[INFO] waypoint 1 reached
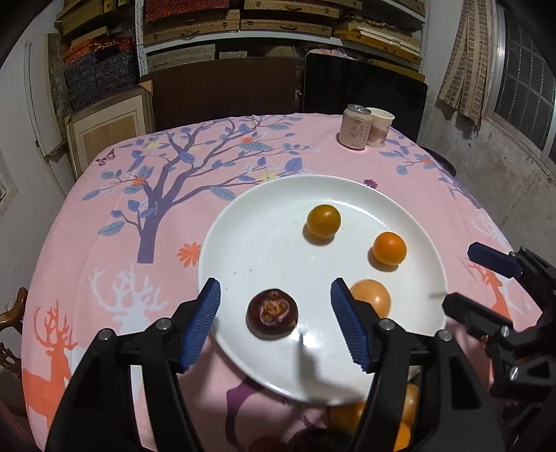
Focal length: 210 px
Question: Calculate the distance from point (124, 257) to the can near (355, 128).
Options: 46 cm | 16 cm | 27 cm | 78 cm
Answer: 46 cm

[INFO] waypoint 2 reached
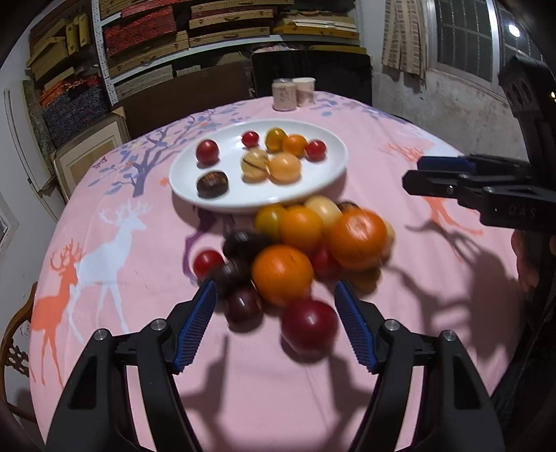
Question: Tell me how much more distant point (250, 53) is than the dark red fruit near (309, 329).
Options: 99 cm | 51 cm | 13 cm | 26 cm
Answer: 99 cm

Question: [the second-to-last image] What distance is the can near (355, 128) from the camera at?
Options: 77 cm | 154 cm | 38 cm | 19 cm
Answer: 38 cm

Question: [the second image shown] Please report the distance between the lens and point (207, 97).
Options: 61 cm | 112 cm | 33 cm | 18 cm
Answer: 112 cm

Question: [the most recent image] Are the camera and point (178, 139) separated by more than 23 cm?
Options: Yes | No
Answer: Yes

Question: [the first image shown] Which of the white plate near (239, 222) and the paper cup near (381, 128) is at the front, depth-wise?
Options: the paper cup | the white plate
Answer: the white plate

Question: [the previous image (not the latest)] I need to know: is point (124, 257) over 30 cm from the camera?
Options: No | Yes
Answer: No

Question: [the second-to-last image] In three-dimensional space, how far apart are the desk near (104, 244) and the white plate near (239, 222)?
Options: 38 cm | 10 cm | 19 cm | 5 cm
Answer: 19 cm

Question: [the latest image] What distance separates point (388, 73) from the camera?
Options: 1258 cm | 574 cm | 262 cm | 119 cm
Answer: 119 cm

